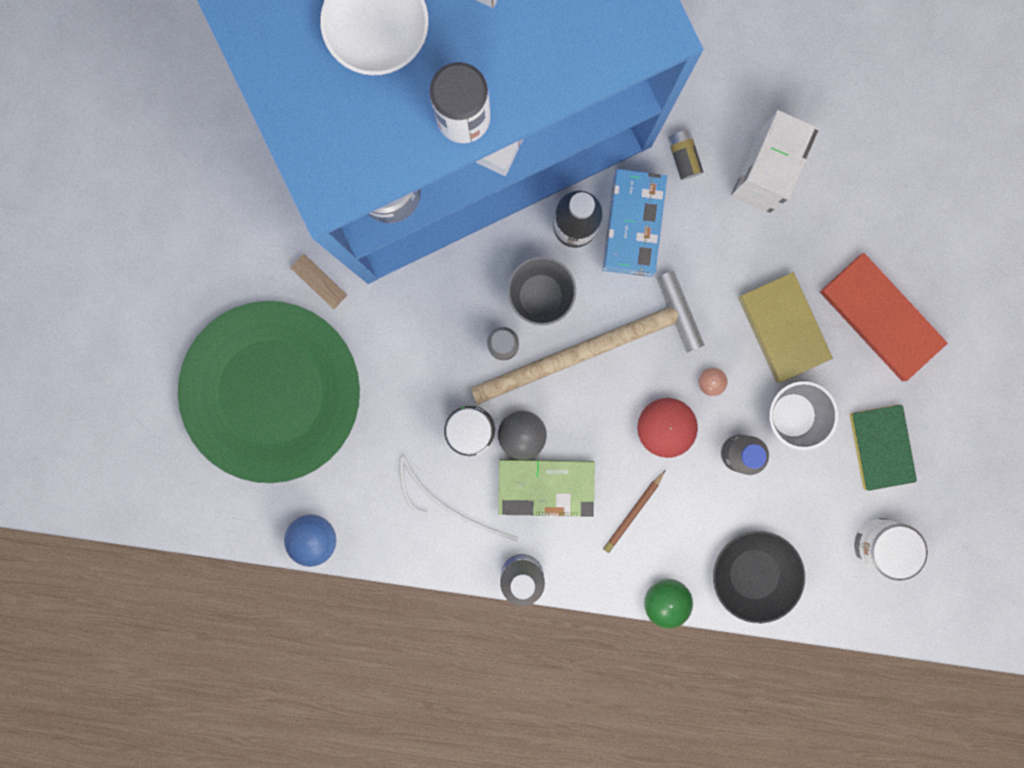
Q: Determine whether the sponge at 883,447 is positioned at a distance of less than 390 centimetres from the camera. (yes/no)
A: Yes
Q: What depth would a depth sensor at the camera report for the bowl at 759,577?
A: About 217 centimetres
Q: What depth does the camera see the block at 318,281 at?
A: About 216 centimetres
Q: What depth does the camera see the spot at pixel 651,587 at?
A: About 213 centimetres
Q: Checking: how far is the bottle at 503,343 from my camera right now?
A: About 206 centimetres
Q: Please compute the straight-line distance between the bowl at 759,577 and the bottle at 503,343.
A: About 48 centimetres
